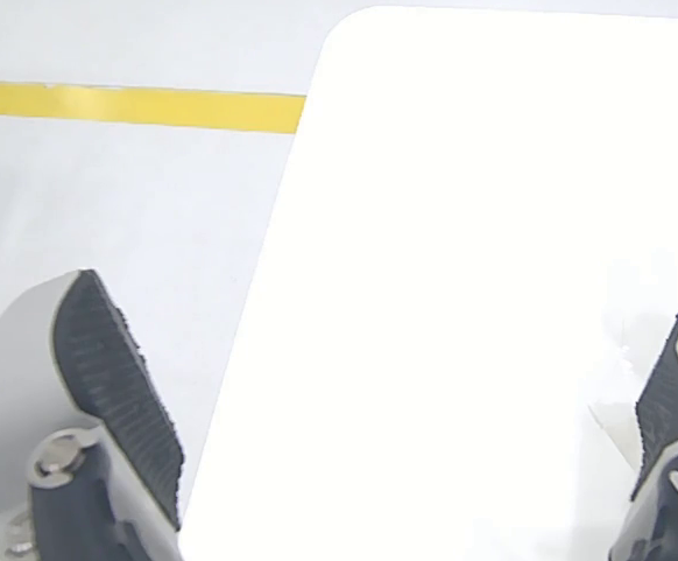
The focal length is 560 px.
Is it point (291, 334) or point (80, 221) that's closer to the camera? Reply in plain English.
For point (291, 334) versus point (80, 221), closer to the camera is point (291, 334).

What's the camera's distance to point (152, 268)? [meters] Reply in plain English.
The distance from the camera to point (152, 268) comes out to 1.215 m.

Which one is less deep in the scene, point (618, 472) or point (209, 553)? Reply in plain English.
For point (618, 472) versus point (209, 553), closer to the camera is point (618, 472).

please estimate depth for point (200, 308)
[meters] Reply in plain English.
The distance from the camera to point (200, 308) is 1.157 m.

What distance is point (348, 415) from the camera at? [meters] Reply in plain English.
Measured from the camera, point (348, 415) is 0.396 m away.

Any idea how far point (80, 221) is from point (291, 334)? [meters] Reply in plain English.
The distance of point (80, 221) from point (291, 334) is about 1.040 m.

